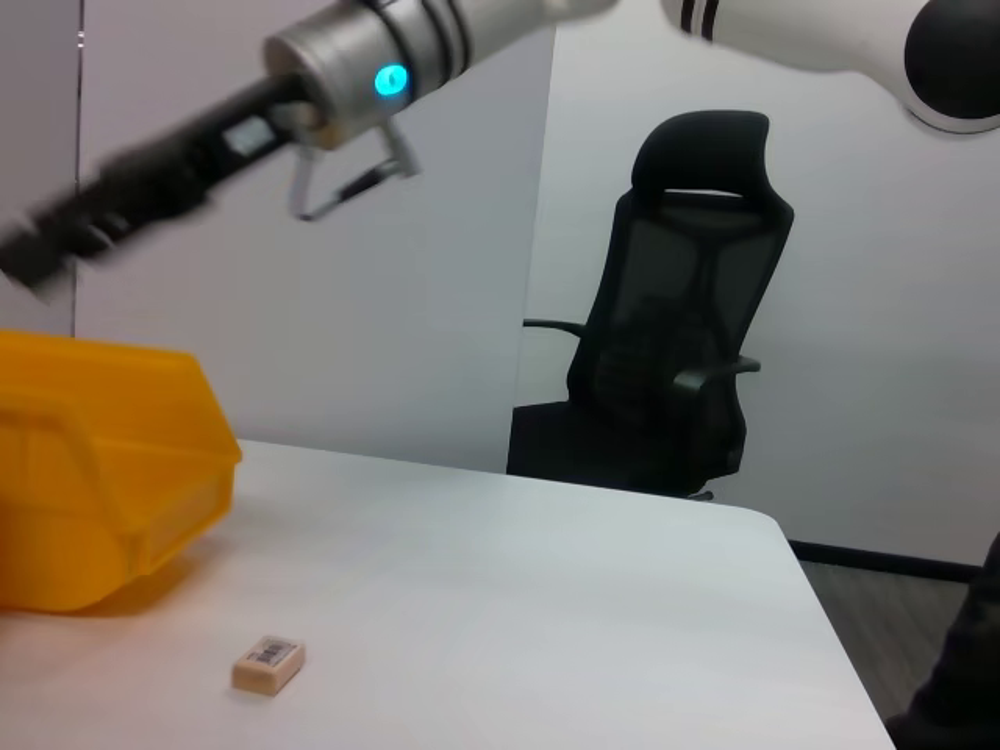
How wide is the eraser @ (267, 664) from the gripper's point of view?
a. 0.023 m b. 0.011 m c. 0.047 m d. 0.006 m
a
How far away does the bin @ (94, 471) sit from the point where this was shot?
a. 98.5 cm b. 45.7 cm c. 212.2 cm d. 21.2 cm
b
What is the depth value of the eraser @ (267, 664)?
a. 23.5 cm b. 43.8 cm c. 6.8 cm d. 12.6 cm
b
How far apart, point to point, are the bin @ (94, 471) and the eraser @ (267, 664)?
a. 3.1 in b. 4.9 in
b
